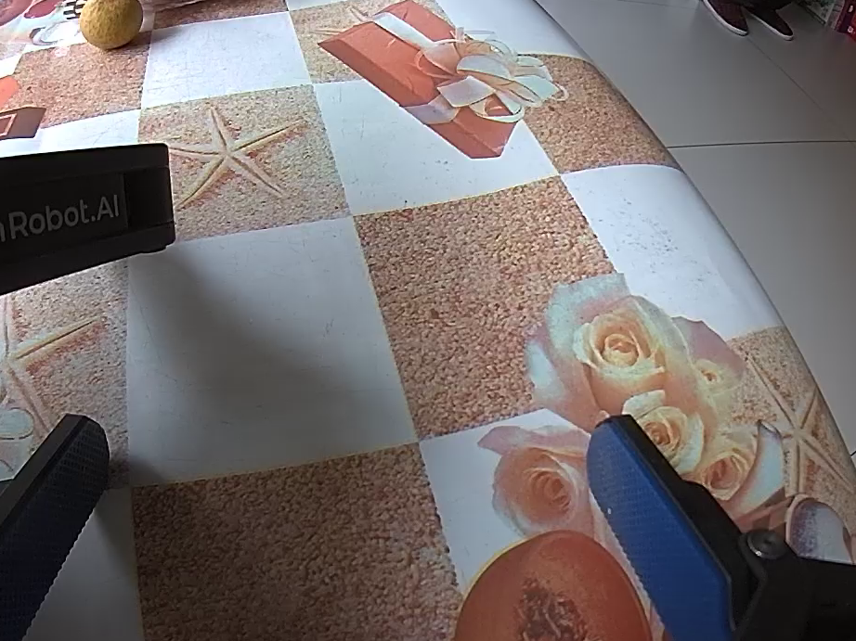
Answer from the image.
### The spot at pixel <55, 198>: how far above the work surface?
approximately 5.8 cm

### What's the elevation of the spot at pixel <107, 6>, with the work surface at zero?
approximately 2.0 cm

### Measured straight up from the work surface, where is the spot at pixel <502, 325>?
approximately 0.0 cm

